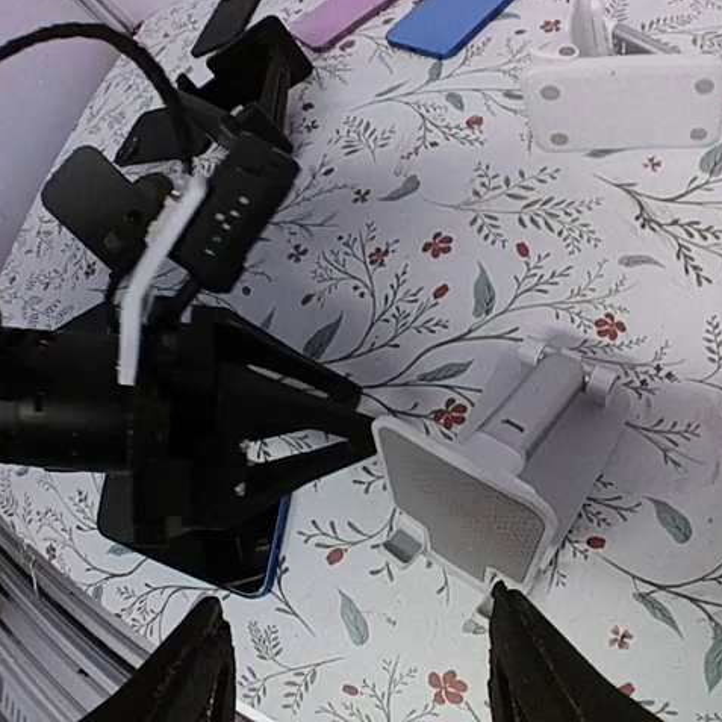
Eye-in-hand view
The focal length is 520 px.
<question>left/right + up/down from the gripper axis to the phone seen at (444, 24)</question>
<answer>right by 2.8 inches, up by 6.8 inches</answer>
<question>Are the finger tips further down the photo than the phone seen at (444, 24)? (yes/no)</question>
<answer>yes</answer>
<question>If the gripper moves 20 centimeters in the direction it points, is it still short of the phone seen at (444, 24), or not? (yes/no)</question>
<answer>yes</answer>
